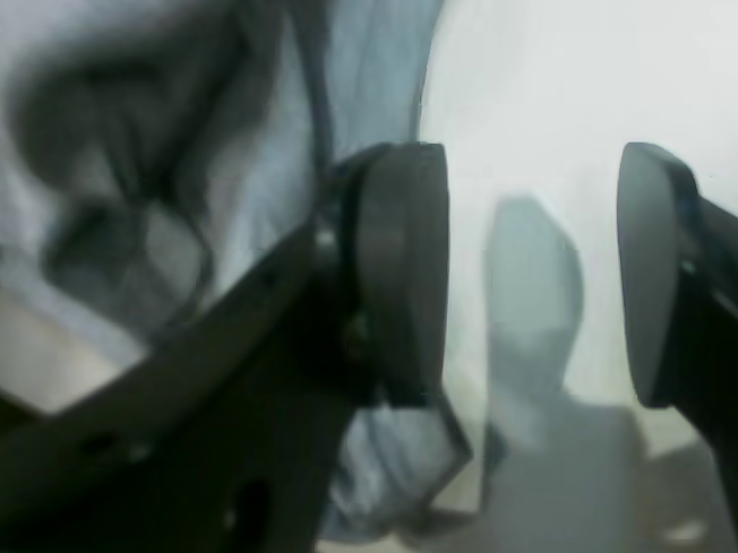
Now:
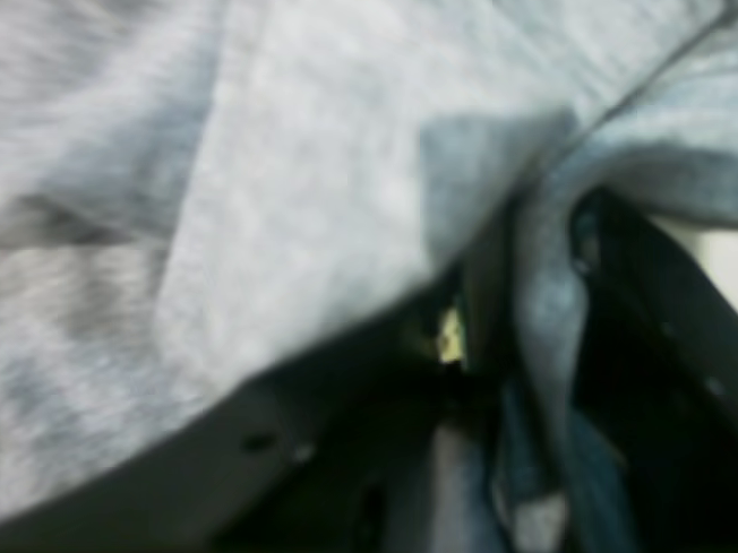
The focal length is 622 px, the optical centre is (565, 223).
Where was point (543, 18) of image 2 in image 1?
out of view
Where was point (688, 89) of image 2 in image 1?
out of view
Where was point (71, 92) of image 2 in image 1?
out of view
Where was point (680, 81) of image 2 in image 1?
out of view
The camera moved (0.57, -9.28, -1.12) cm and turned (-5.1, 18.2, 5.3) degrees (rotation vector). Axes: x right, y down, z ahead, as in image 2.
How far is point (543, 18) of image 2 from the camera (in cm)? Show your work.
Same point in image 1: out of view, so can't triangulate
Depth ≈ 10.9 cm
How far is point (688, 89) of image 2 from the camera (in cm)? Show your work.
Same point in image 1: out of view, so can't triangulate
Depth ≈ 11.0 cm
